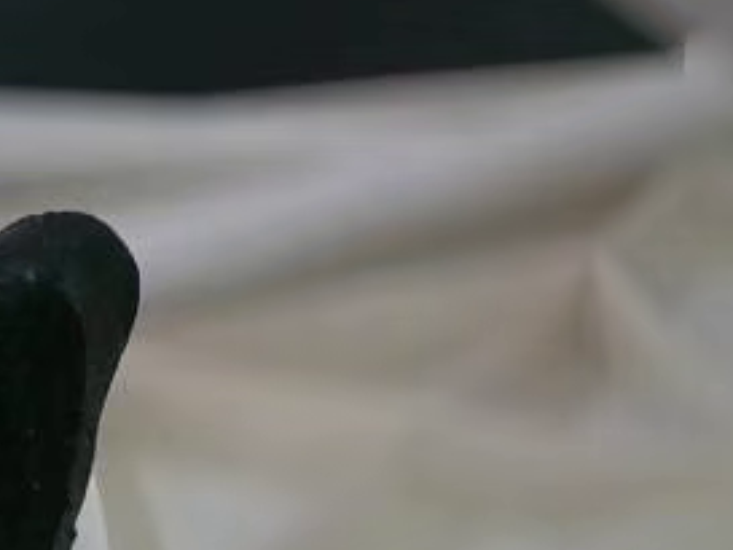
Prompt: Is pixel (554, 382) nearer to the point the photo was taken from than pixel (71, 403)? Reply YES or NO.
Response: NO

Prompt: Camera-wise, pixel (371, 207) or pixel (455, 411), which is closer?
Response: pixel (455, 411)

Prompt: which one closer to camera, pixel (541, 401) or pixel (33, 363)?
Response: pixel (33, 363)

Prompt: Not the pixel distance, the real one: how far is pixel (71, 403) from pixel (371, 207)?
Response: around 11.2 inches

Prompt: How far does pixel (253, 476) lie from the point of view of this shot?
Response: around 11.7 inches

